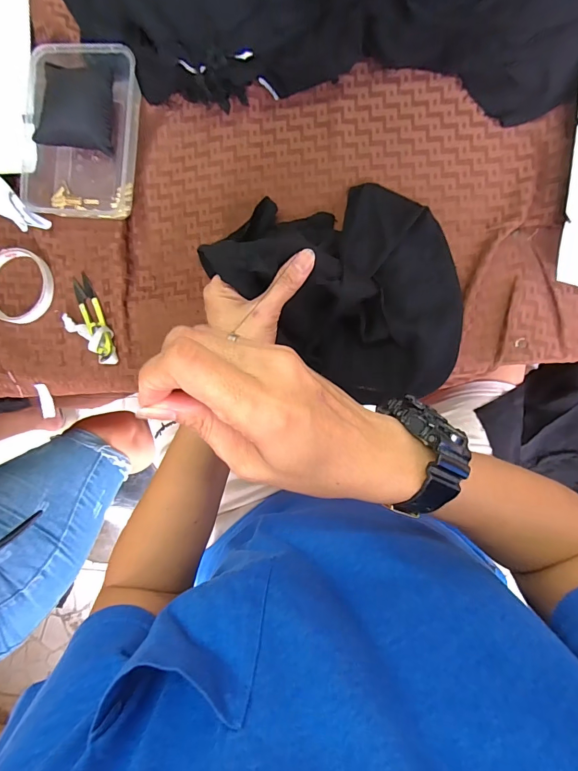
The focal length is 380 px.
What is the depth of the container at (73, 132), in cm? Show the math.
Opposite edges: (88, 44), (74, 217)
True span: about 18.9 cm
Apparent span = sqrt((88 - 74)^2 + (217 - 44)^2) = 174 px
Distance from the camera = focal length * true span / apparent span = 380 * 18.9 / 174 = 41.3 cm
